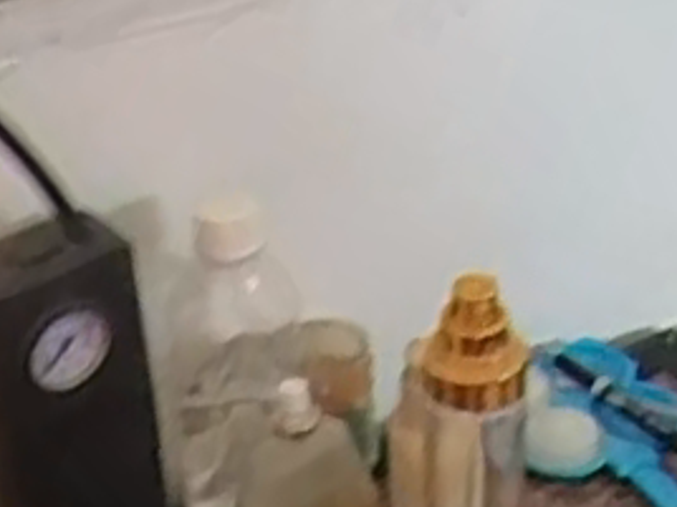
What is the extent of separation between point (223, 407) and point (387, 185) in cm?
16.2

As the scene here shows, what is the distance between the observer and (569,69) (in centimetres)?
81.7

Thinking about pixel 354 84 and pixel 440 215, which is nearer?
pixel 354 84

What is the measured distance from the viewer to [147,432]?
66.0cm

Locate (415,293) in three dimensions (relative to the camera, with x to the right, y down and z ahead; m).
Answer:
(0.044, 0.023, 0.831)

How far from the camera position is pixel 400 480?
0.682m

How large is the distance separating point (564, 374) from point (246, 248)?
23.0cm

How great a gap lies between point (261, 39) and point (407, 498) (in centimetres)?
22.5

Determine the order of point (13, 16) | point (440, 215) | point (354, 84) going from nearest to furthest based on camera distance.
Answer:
1. point (13, 16)
2. point (354, 84)
3. point (440, 215)

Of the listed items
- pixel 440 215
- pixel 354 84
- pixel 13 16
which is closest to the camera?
pixel 13 16

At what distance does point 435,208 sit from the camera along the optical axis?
2.620 ft

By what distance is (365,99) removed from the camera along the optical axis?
2.382ft

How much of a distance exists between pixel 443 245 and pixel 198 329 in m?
0.186

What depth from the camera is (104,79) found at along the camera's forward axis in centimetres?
63.4

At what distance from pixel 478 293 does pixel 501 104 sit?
0.786ft

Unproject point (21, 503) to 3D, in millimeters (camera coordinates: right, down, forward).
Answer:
(-144, 114, 648)

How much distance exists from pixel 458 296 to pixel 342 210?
0.675 ft

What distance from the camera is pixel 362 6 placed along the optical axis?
67.9cm

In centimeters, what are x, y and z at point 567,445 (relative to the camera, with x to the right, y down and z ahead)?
(11.3, 9.5, 73.3)

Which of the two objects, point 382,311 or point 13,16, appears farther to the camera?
point 382,311

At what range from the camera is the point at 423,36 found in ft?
2.310

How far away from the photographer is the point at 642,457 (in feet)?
2.380

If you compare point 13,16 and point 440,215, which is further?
point 440,215
